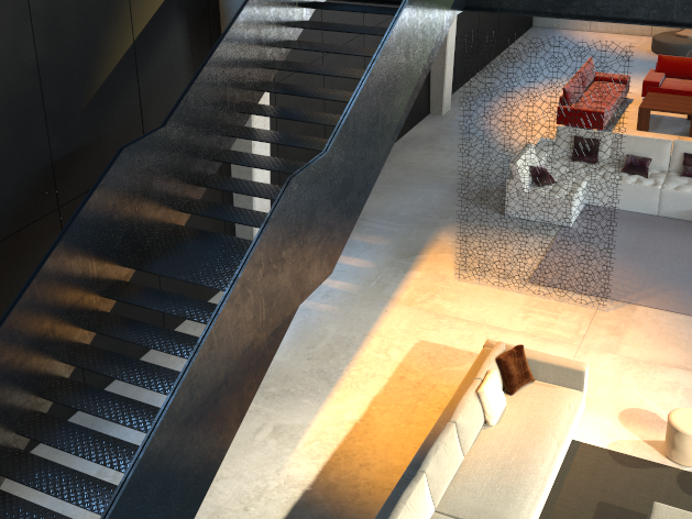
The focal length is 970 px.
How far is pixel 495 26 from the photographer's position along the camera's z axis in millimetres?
20817

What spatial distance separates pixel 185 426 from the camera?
7.04 m

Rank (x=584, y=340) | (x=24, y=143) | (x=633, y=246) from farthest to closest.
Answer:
(x=633, y=246), (x=584, y=340), (x=24, y=143)

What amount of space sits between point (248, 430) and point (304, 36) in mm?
5712

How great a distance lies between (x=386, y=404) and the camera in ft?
33.5

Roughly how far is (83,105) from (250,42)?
196 centimetres

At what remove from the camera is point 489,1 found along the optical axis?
1073cm

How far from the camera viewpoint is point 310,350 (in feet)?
36.4

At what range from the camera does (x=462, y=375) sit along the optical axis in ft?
34.9

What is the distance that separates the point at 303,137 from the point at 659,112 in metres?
10.1

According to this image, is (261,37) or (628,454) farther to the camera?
(261,37)

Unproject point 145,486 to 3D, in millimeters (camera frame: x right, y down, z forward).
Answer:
(-1371, 1541, 6721)

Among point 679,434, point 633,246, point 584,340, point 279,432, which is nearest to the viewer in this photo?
point 679,434

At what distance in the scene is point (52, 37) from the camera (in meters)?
8.61

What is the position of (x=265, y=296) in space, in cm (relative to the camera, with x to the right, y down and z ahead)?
(-65, 29, 778)

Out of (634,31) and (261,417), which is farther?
(634,31)

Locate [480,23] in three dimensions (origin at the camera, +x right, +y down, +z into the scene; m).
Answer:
(2.79, -4.90, 19.81)

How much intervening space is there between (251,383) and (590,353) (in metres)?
4.65

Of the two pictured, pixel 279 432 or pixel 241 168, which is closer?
pixel 279 432

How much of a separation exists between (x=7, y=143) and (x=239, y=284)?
2.71 m

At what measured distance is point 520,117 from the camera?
1780 cm

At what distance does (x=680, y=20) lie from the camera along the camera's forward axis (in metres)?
9.95

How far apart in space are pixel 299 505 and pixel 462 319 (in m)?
3.59
